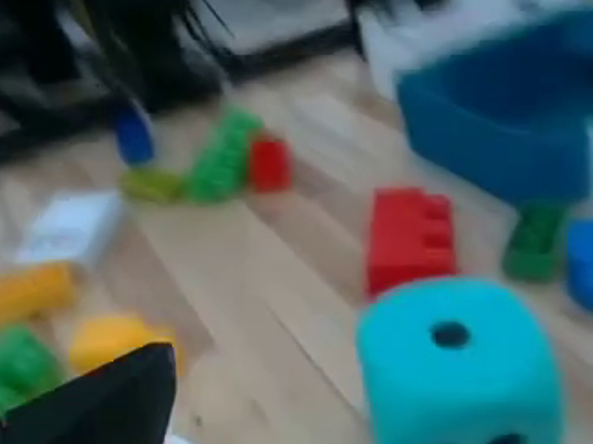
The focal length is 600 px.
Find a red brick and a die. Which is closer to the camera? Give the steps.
Red brick: pixel (407, 240), depth ≈ 39.9 cm
Die: pixel (460, 388), depth ≈ 23.6 cm
Compare the depths: 23.6 < 39.9
Closer: die
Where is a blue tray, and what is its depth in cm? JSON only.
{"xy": [571, 92], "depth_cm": 62.0}
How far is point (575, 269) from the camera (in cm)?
37.0
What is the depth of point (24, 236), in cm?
52.7
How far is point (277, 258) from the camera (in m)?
0.456
